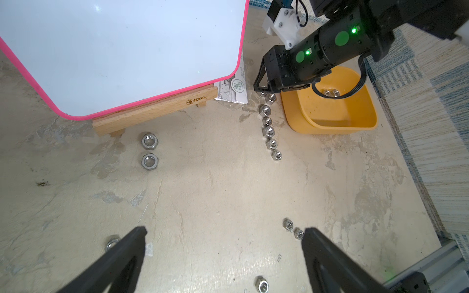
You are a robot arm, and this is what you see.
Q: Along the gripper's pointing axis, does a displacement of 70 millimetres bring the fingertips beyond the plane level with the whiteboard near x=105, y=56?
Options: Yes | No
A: No
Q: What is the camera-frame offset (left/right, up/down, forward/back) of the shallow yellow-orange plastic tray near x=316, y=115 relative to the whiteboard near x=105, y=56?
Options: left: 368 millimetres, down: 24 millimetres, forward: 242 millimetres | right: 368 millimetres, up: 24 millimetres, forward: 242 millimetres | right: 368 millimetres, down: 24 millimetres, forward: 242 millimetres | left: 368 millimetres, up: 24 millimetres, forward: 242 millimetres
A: right: 368 millimetres, down: 24 millimetres, forward: 242 millimetres
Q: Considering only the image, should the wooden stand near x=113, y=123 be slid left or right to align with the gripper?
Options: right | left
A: right
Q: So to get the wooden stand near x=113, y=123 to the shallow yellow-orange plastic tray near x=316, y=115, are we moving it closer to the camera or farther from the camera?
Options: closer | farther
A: farther
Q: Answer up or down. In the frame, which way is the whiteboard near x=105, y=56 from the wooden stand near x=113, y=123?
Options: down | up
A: up
